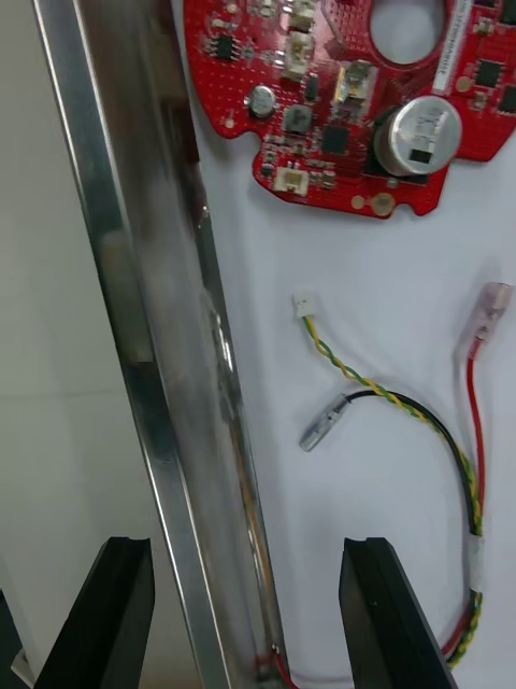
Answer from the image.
Operator: Work out how far the shiny metal tray seen at <141, 355> is from the camera's viewpoint. (Unit: m) Roughly is fine.
Robot: Approximately 0.11 meters
Operator: Has the spot at <325, 487> got more than 0.11 meters of space between it and the camera? True or false?
Robot: True
Operator: distance from camera to the spot at <87, 169> (m)? Roughly is fine.
Robot: Approximately 0.10 meters
Operator: How much farther away does the spot at <285, 332> sit than the spot at <350, 51> (m)? Roughly is fine.
Robot: Approximately 0.03 meters
